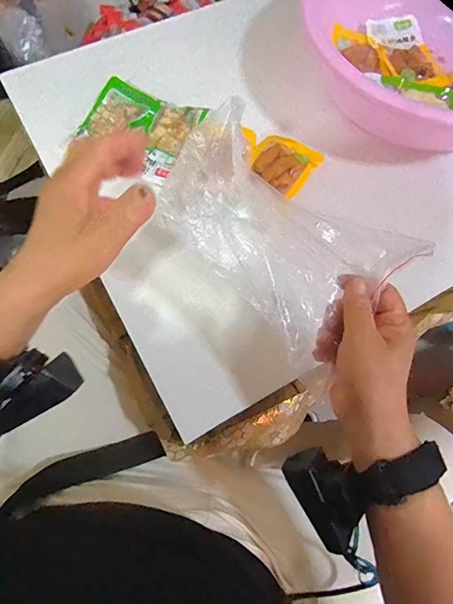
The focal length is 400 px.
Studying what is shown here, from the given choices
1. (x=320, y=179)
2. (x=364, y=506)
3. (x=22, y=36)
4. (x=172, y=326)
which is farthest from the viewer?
(x=22, y=36)

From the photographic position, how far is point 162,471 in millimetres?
433

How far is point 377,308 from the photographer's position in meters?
0.320

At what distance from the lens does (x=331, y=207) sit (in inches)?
19.26

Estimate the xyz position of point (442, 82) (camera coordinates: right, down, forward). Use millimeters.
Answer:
(298, -303, 556)

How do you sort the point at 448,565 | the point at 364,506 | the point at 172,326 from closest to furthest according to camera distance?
the point at 448,565, the point at 364,506, the point at 172,326

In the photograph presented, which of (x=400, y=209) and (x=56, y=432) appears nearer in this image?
(x=56, y=432)

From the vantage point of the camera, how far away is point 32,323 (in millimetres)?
270

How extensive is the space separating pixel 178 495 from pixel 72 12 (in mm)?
925

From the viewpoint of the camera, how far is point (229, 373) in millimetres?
413

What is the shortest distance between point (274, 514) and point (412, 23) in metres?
0.708

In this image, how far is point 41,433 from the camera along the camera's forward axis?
1.448 ft

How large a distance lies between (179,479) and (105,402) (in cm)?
12.0

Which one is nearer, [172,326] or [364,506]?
[364,506]

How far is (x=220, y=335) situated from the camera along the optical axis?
16.84 inches

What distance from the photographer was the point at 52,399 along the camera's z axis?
30.1 centimetres

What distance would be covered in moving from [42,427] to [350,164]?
0.484 meters

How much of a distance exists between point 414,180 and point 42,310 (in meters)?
0.468

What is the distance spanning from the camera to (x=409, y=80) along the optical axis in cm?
54.7

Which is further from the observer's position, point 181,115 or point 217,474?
point 181,115

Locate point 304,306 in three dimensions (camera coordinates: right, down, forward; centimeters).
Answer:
(6.4, 0.4, 33.0)

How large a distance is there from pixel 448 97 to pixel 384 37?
0.481 ft

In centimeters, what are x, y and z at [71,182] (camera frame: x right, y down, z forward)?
(-9.9, -7.6, 25.7)
